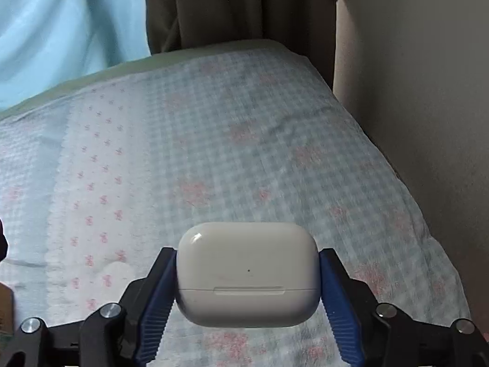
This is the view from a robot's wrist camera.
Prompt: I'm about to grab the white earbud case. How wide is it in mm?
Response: 51

